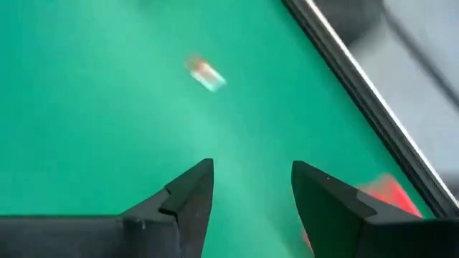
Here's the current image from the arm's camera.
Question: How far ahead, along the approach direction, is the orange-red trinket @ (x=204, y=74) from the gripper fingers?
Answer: 7.4 inches more.

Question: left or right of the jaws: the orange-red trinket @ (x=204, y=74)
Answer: I'd say left.

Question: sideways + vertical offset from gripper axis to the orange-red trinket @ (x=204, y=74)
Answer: Move the gripper 1.7 inches to the left and 0.8 inches up.

